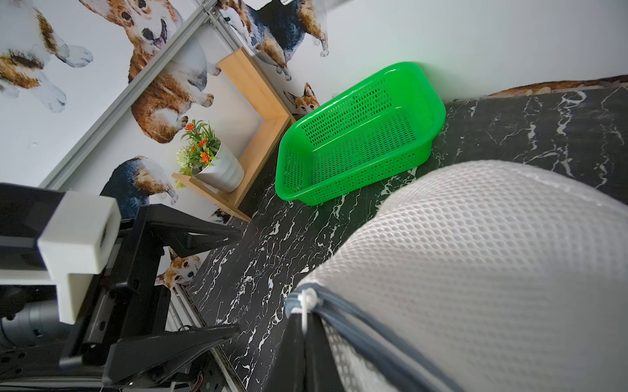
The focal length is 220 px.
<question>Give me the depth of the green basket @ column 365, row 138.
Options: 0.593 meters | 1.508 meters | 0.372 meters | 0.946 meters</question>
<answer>0.593 meters</answer>
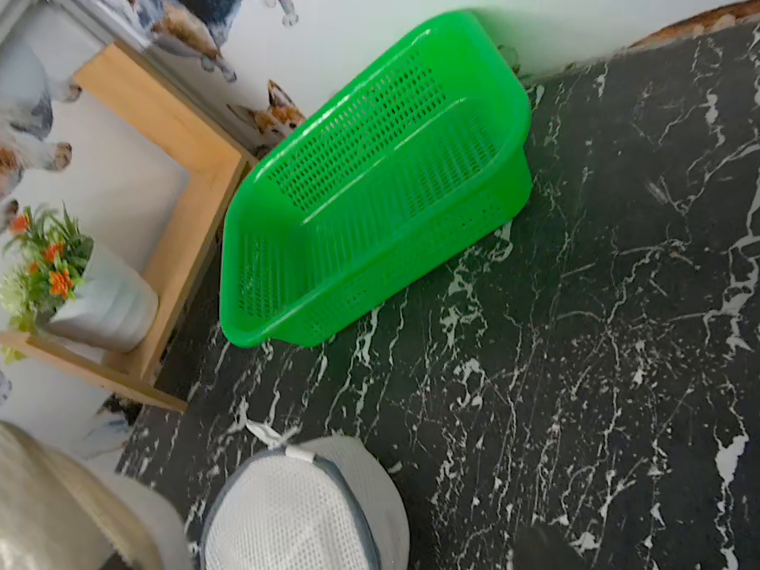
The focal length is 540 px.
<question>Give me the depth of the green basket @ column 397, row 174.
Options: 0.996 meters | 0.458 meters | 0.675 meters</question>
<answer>0.675 meters</answer>
